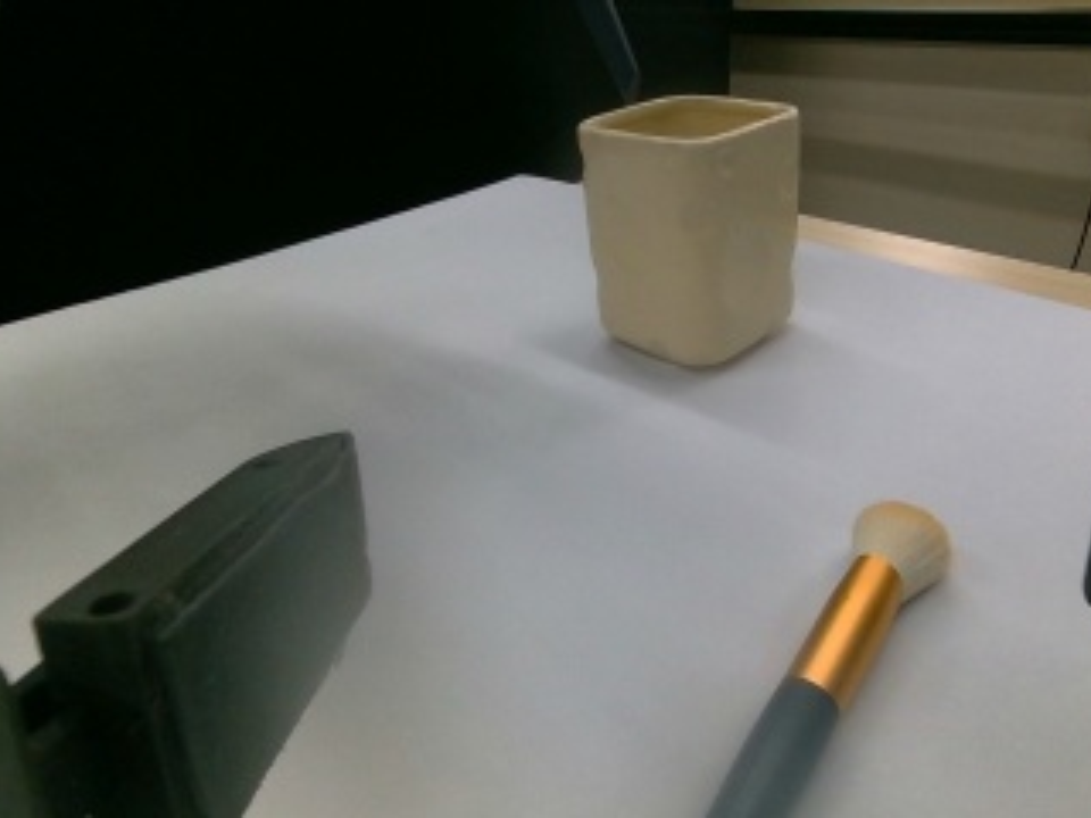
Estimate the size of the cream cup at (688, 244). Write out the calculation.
True size ≈ 13.7 cm
Edges: (688, 97), (688, 366)
Apparent size = 366 - 97 = 269 px
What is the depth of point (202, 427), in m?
0.339
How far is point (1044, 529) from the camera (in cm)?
24.7
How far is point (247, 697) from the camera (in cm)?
6.4
